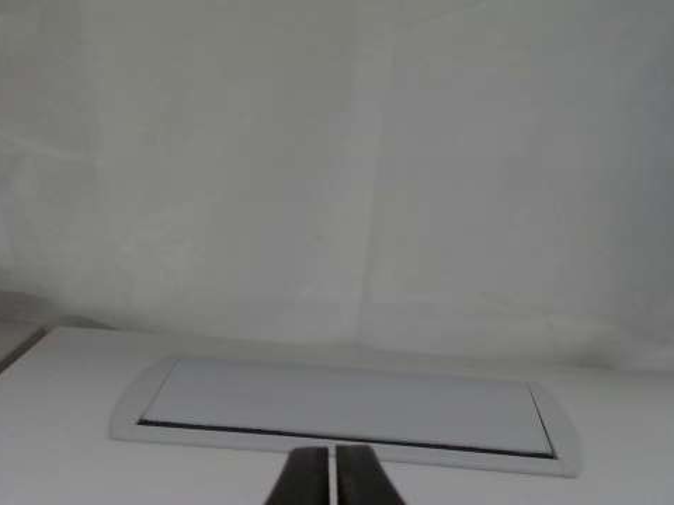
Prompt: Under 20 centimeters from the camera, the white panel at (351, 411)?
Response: no

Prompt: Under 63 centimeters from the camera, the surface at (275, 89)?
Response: yes

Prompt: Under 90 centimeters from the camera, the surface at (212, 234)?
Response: yes

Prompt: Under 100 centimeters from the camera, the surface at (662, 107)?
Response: yes

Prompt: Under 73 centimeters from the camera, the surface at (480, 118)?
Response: yes

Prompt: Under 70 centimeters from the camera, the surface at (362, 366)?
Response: yes

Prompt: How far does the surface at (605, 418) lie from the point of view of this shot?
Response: 48.6 centimeters

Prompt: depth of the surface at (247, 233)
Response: 55.2 centimeters

